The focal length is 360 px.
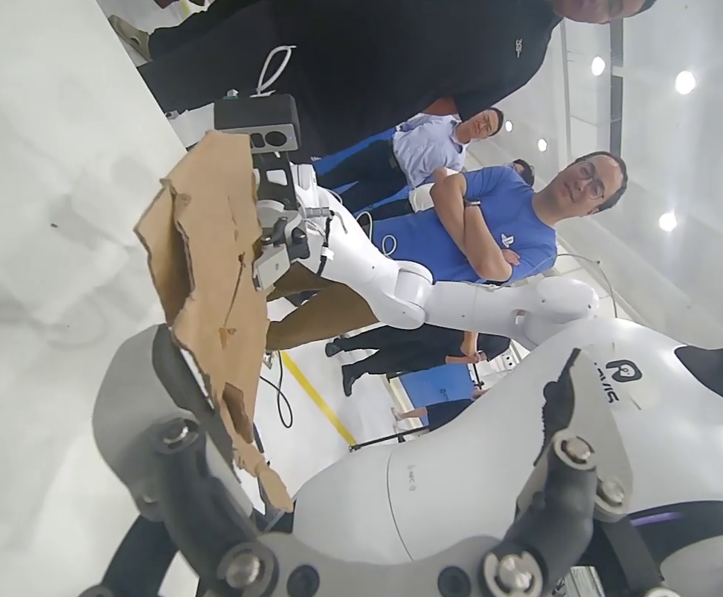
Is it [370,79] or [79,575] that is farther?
[370,79]

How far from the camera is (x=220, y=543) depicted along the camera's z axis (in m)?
0.06

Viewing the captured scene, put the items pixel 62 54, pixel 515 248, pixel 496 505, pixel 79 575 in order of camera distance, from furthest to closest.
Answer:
pixel 515 248 → pixel 62 54 → pixel 496 505 → pixel 79 575

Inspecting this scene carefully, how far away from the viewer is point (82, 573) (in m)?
0.27

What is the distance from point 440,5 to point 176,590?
119.1cm

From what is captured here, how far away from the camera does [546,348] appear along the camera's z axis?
1.536 ft

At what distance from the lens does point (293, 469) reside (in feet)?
5.68

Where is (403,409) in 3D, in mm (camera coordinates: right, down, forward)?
(478, 1269, 3967)

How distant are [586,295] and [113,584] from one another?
0.64m

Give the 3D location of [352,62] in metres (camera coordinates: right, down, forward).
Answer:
(-0.021, -0.583, 0.923)

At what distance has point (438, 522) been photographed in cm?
41.8

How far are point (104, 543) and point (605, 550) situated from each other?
397 millimetres

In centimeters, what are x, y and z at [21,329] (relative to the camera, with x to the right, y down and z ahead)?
(-28.9, 2.5, 30.0)

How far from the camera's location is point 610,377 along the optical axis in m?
0.36

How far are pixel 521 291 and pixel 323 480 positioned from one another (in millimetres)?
467

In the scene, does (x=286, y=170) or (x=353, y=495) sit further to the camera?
(x=353, y=495)

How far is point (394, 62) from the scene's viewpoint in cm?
92.2

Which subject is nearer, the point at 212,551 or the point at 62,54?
the point at 212,551

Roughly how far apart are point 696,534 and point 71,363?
2.008 ft

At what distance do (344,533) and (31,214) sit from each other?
1.707 feet

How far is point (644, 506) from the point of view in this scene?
0.973 ft

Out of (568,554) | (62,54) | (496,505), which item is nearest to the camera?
(568,554)

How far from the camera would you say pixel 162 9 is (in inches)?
83.94
